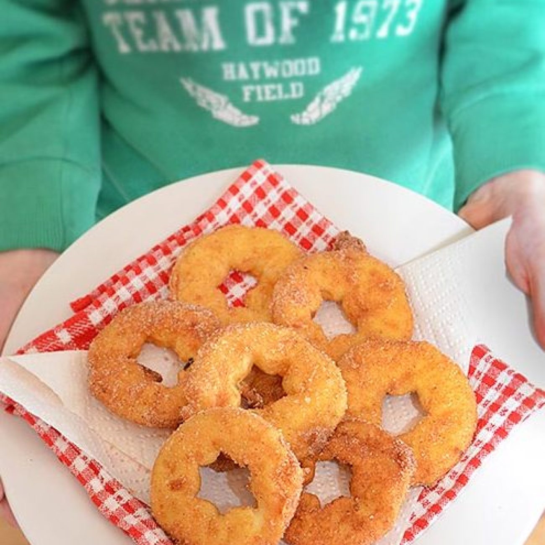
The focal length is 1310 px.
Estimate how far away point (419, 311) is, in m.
0.676
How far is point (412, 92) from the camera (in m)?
0.776
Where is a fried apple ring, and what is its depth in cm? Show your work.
Location: (272, 358)
Edge pixels: (199, 350), (343, 413)
Size in the image = √((343 − 199)² + (413 − 350)²) = 157 px
True size ≈ 7.5 cm
Depth = focal length × true size / size in the image = 1310 × 7.5 / 157 = 62.6 cm
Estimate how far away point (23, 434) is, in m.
0.640
